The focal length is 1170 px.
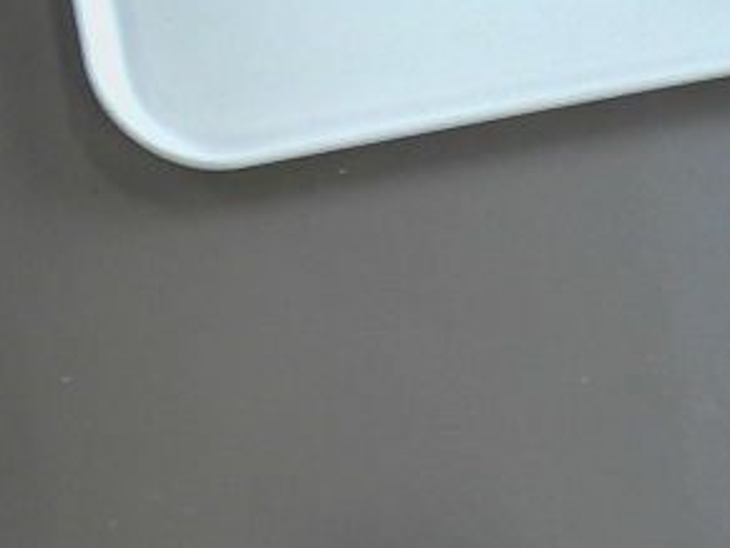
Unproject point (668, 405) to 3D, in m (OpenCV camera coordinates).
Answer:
(0.082, 0.036, 0.321)

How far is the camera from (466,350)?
1.033ft

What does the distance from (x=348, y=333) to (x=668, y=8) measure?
0.430ft

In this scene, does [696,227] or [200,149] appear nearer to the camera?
[200,149]

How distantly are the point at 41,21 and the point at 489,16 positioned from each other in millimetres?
122

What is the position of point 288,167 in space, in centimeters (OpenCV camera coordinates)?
(-2.1, -2.9, 31.7)

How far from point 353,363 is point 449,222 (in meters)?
0.047

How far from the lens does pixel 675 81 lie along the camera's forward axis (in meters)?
0.331

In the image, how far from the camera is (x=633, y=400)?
12.58 inches

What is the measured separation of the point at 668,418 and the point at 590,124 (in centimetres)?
8.4

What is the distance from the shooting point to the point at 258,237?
0.312 metres

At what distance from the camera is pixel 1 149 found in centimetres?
30.5

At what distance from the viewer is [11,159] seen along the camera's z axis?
1.002 feet

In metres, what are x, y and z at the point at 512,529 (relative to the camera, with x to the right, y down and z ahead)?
(0.039, 0.067, 0.308)

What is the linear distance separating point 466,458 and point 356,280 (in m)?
0.056

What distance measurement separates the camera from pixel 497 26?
33.3 centimetres

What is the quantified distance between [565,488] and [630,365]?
3.8 centimetres

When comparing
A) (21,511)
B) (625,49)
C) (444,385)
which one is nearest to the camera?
(21,511)

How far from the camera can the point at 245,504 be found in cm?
29.8

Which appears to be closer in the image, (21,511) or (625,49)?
(21,511)

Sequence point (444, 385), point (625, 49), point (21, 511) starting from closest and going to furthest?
point (21, 511) → point (444, 385) → point (625, 49)

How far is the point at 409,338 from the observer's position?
1.028 ft

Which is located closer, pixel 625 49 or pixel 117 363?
pixel 117 363
